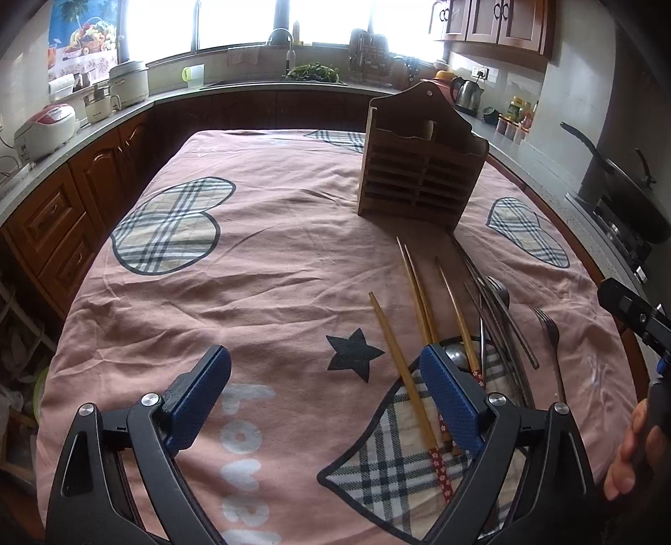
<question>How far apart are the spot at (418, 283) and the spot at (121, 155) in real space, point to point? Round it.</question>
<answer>About 1.31 m.</answer>
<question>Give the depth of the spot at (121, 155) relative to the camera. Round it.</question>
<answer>About 0.83 m.</answer>
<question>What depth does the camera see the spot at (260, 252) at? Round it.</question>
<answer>About 0.26 m.</answer>
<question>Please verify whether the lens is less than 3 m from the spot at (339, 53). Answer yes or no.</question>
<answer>Yes.</answer>
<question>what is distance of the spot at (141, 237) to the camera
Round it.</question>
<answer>About 0.26 m.</answer>
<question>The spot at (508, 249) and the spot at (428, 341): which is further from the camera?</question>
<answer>The spot at (508, 249).</answer>
